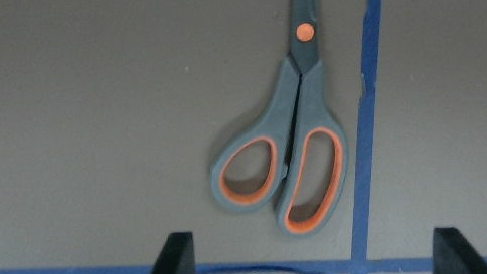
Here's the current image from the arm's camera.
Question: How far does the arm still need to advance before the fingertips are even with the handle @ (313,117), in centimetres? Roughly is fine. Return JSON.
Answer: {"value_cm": 12}

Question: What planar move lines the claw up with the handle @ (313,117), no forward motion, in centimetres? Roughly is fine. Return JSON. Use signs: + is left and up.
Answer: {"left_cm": -1, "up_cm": 2}

